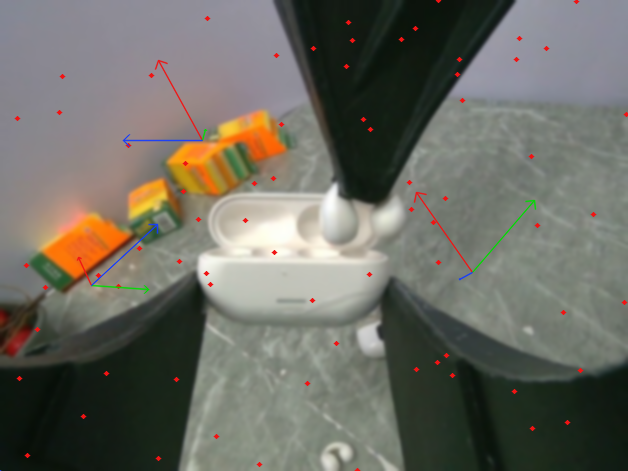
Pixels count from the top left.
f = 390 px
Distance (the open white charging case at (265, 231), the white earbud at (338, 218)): 3.7 cm
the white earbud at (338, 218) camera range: 12.6 cm
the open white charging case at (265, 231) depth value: 15.1 cm
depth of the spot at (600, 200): 44.6 cm
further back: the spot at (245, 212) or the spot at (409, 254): The spot at (409, 254)
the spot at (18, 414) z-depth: 5.4 cm
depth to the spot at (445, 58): 10.2 cm
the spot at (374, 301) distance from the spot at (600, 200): 45.2 cm
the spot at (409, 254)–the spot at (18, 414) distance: 44.7 cm
